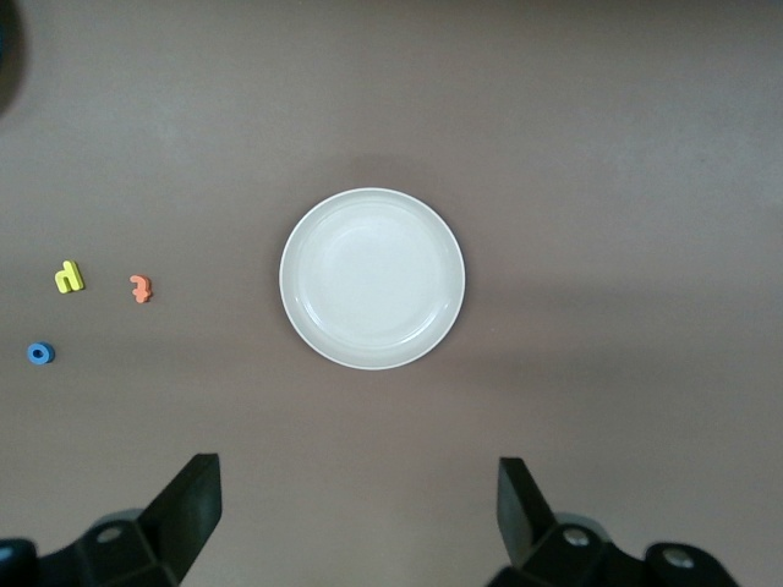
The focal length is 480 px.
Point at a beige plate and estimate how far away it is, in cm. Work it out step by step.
Position in the image: (372, 279)
Opposite edges: (279, 279), (465, 279)
Apparent size = 465 - 279 = 186 px
True size ~ 19.9 cm
Depth = focal length * true size / apparent size = 480 * 19.9 / 186 = 51.4 cm
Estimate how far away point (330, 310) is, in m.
0.533
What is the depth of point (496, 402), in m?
0.561
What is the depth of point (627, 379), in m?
0.555
